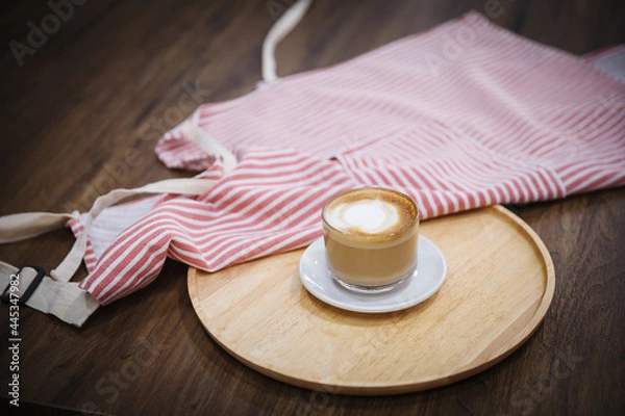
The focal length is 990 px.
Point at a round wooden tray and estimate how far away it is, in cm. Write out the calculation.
Position in the image: (385, 340)
Opposite edges: (214, 337), (551, 290)
Span in pixels = sqrt((551 - 214)**2 + (337 - 290)**2) = 340 px
Actual span ~ 30.2 cm
Depth = focal length * actual span / span in pixels = 990 * 30.2 / 340 = 87.9 cm
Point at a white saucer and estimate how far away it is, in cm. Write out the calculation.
Position in the image: (374, 301)
Opposite edges: (302, 282), (444, 280)
Span in pixels = sqrt((444 - 302)**2 + (282 - 280)**2) = 142 px
Actual span ~ 12.9 cm
Depth = focal length * actual span / span in pixels = 990 * 12.9 / 142 = 89.9 cm
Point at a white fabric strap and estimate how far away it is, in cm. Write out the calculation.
Position in the image: (113, 199)
Opposite edges: (50, 271), (210, 180)
Span in pixels = sqrt((210 - 50)**2 + (271 - 180)**2) = 184 px
Actual span ~ 19.2 cm
Depth = focal length * actual span / span in pixels = 990 * 19.2 / 184 = 103.3 cm
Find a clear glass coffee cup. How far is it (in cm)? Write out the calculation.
Position in the image: (371, 238)
Opposite edges: (370, 187), (372, 292)
Span in pixels = sqrt((372 - 370)**2 + (292 - 187)**2) = 105 px
Actual span ~ 9.4 cm
Depth = focal length * actual span / span in pixels = 990 * 9.4 / 105 = 88.6 cm
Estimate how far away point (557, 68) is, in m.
1.341
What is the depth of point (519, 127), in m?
1.185
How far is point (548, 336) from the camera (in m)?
0.879
